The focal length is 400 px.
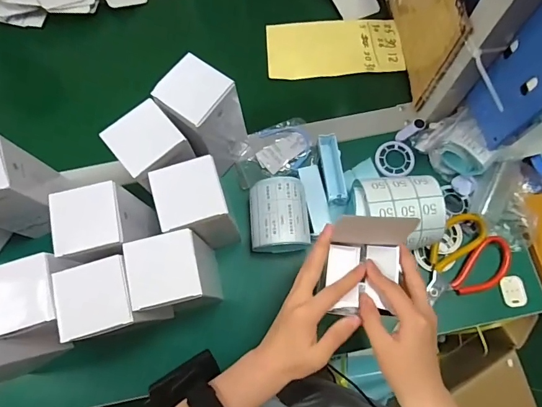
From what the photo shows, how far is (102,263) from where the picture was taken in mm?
409

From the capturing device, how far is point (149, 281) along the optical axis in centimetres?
40.3

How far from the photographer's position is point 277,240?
0.507 meters

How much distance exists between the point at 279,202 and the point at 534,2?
1.135 ft

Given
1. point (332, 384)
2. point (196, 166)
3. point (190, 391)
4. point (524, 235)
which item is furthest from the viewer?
point (332, 384)

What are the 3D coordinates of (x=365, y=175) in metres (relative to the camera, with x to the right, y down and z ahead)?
(0.139, -0.042, 0.589)

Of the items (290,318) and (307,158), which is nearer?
(290,318)

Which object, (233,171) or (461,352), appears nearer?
(233,171)

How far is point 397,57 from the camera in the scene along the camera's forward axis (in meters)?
0.645

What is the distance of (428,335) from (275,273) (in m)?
0.254

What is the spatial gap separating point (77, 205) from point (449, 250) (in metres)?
0.475

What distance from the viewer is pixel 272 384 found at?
0.372m

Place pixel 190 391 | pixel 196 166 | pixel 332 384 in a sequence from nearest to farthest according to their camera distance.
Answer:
pixel 190 391, pixel 196 166, pixel 332 384

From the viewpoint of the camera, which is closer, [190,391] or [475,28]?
[190,391]

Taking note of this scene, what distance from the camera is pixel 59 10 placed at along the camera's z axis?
2.170 ft

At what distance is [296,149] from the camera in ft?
1.962

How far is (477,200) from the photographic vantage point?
1.823 ft

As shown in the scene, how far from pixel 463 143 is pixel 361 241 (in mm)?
253

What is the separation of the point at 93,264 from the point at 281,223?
223 mm

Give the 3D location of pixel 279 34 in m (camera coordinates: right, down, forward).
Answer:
(0.015, -0.281, 0.664)

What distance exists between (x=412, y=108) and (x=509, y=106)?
0.165 meters

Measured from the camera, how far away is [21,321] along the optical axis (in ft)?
1.309

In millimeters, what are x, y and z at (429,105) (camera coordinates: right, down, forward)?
(233, -144, 588)
